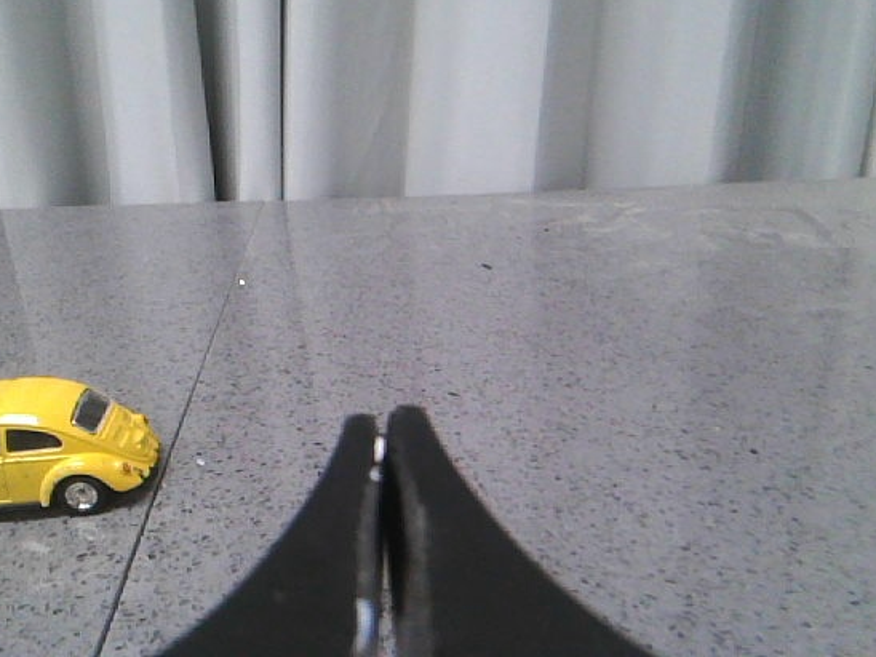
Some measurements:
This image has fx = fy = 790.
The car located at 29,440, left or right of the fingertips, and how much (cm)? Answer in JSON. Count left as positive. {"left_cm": 12.9}
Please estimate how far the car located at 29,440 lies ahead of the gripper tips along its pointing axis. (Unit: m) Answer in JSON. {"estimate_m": 0.144}
